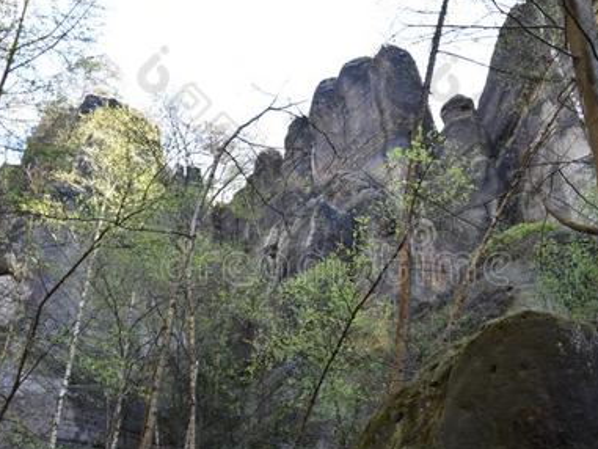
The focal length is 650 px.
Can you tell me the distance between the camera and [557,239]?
1424cm

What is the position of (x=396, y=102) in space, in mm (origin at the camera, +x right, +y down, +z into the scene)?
(4332, -5381, 28892)

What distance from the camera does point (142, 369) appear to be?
48.4 ft

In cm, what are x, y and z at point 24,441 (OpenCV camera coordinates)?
(-491, 391, 1186)

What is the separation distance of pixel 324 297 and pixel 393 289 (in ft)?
9.91

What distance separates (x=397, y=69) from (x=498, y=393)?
2860 centimetres

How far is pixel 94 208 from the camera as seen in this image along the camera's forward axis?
44.1 ft

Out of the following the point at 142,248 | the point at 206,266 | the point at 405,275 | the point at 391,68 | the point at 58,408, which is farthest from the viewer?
the point at 391,68

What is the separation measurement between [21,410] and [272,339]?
8.14 m

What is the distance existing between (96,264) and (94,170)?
2.10 m

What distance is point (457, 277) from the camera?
55.4 feet

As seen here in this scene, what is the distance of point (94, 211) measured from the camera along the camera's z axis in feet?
44.3

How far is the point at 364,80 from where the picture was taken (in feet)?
99.1

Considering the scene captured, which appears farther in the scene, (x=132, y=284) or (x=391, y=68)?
(x=391, y=68)

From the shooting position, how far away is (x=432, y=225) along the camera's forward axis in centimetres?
1769

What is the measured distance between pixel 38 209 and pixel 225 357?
35.1 ft

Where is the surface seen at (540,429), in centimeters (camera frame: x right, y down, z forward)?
(96, 82, 249)

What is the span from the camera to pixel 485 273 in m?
14.5

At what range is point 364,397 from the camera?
37.4ft

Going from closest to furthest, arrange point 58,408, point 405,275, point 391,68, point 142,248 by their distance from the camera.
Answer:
1. point 405,275
2. point 142,248
3. point 58,408
4. point 391,68

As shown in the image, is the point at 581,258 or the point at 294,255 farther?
the point at 294,255

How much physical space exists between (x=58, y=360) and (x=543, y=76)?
13.3 m
